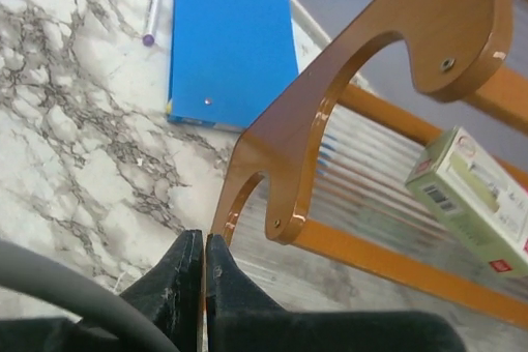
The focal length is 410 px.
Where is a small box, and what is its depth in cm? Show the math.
Location: (457, 178)
Edge pixels: (454, 236), (511, 179)
Size in pixels = sqrt((511 - 454)**2 + (236 - 179)**2) = 81 px
Real size ~ 6.3 cm
Depth = focal length * real size / size in pixels = 410 * 6.3 / 81 = 31.9 cm
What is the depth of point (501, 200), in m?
0.305
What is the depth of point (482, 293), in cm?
31.3
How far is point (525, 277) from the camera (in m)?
0.344
